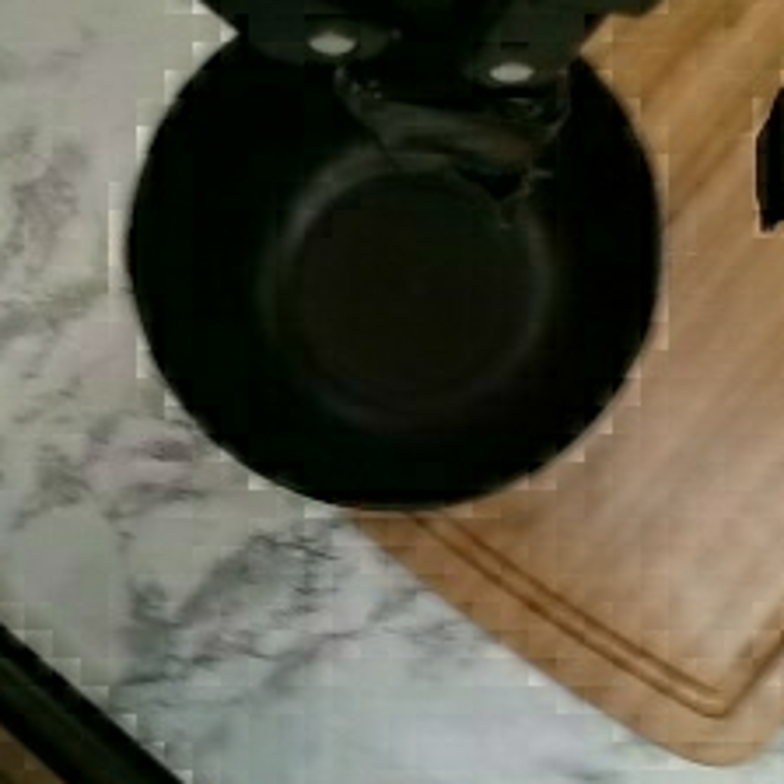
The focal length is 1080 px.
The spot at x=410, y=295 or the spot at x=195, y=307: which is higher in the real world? the spot at x=195, y=307
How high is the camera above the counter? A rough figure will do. 410 millimeters
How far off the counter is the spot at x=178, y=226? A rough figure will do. 70 millimeters
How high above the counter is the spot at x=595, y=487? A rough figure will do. 19 millimeters
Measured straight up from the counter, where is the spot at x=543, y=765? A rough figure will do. 0 millimeters
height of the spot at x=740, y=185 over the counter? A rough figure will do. 19 millimeters
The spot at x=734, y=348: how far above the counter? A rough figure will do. 19 millimeters
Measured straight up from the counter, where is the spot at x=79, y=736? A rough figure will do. 85 millimeters
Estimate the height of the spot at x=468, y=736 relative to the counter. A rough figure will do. 0 millimeters
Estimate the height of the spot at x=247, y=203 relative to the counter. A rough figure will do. 45 millimeters
